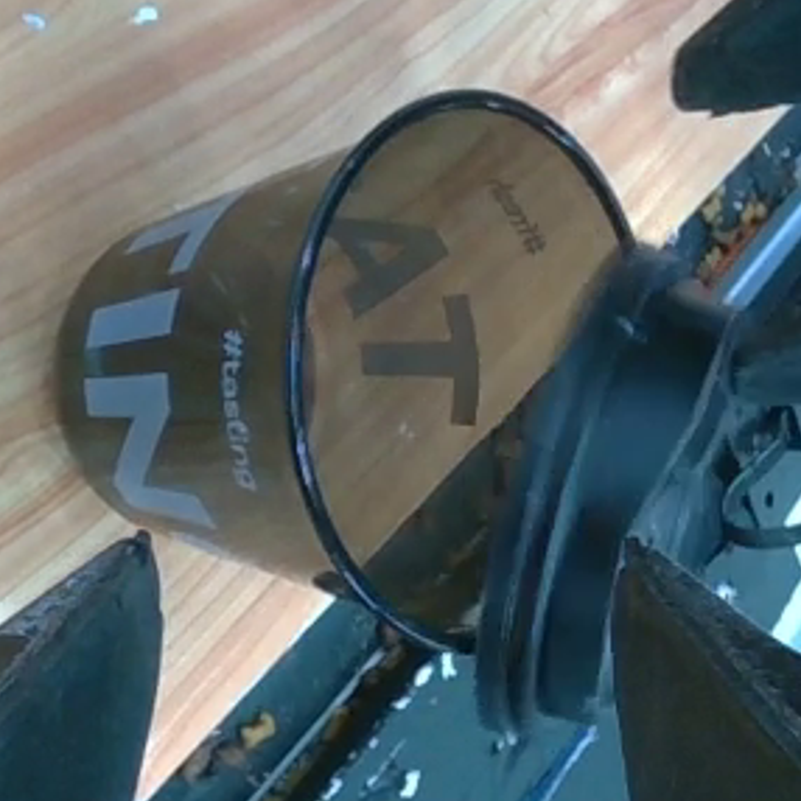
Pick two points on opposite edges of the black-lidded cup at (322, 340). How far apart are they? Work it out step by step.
Actual span ≈ 7.8 cm
Opposite edges: (236, 558), (417, 103)
Apparent span = sqrt((417 - 236)^2 + (558 - 103)^2) = 490 px
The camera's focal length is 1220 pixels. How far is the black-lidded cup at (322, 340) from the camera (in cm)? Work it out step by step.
Distance from the camera = focal length * actual span / apparent span = 1220 * 7.8 / 490 = 19.4 cm
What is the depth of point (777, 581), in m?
0.45
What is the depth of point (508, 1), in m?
0.34
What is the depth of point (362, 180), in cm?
18.5
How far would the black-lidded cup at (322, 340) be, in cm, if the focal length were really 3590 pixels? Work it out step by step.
Distance from the camera = focal length * actual span / apparent span = 3590 * 7.8 / 490 = 57.1 cm
